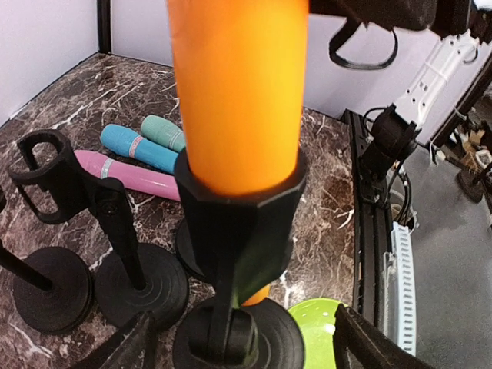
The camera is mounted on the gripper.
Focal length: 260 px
If the two vertical halves of the frame changed places, would the stand near (141, 278) be found to the right of the centre line?
Answer:
Yes
If only the left half of the picture were kept, would the stand near (141, 278) be cropped out?
Answer:
No
